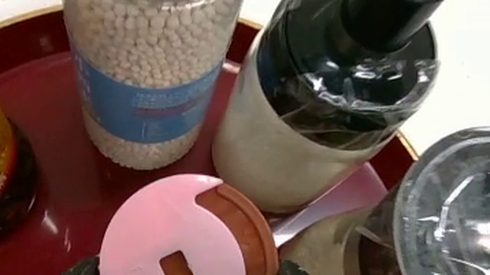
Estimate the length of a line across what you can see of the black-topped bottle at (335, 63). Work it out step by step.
True size ~ 5.5 cm
Opposite edges: (274, 15), (407, 120)
Apparent size = sqrt((407 - 274)**2 + (120 - 15)**2) = 169 px
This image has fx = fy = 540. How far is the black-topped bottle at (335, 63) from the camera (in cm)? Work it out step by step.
Distance from the camera = focal length * true size / apparent size = 540 * 5.5 / 169 = 17.6 cm
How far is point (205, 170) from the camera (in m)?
0.269
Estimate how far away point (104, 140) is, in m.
0.240
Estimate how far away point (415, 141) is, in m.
0.295
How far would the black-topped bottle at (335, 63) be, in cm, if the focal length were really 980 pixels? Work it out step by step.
Distance from the camera = focal length * true size / apparent size = 980 * 5.5 / 169 = 31.9 cm
